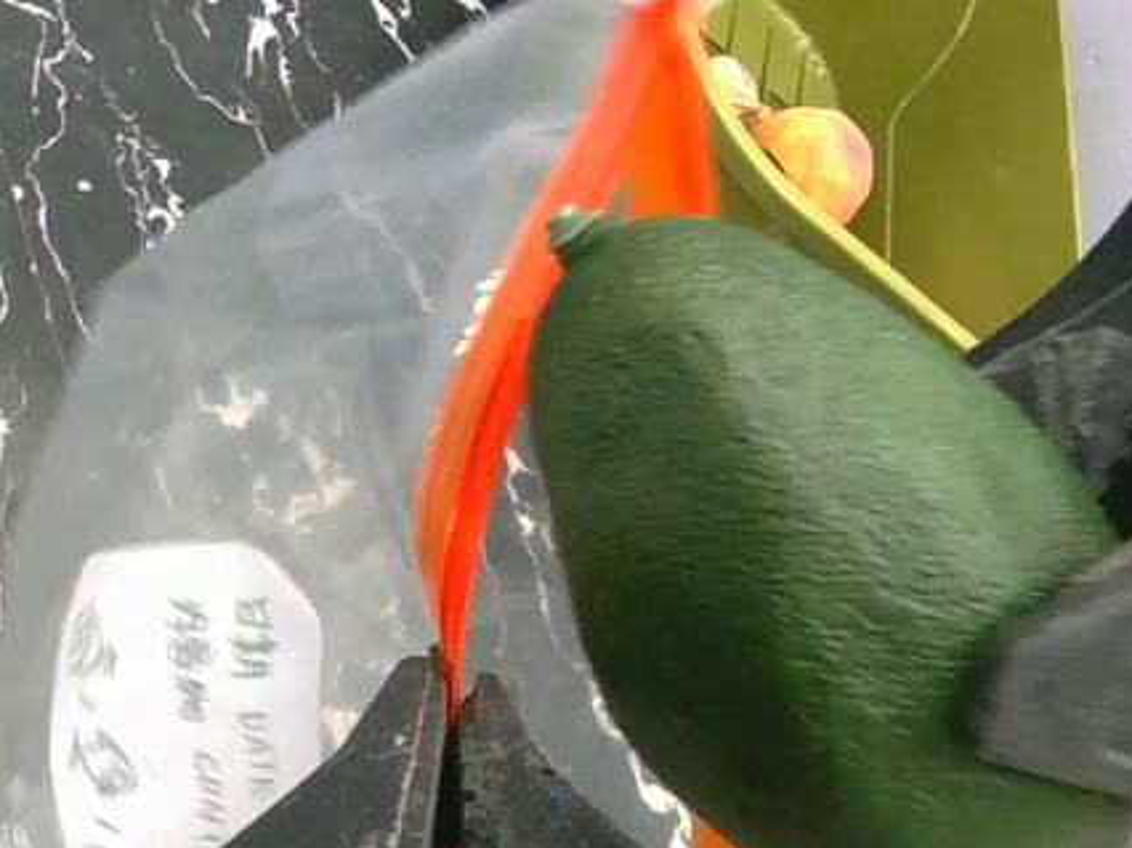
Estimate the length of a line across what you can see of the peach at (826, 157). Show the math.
Physical span ≈ 6.4 cm
Opposite edges: (780, 110), (864, 195)
Span in the image = √((864 − 780)² + (195 − 110)²) = 120 px
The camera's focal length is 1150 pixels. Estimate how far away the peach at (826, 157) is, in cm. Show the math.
Distance from the camera = focal length × physical span ÷ span in the image = 1150 × 6.4 ÷ 120 = 61.3 cm
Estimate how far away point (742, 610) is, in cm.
11.5
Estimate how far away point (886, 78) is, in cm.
71.8
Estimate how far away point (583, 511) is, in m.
0.12
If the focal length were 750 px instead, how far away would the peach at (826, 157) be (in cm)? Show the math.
Distance from the camera = focal length × physical span ÷ span in the image = 750 × 6.4 ÷ 120 = 40.0 cm
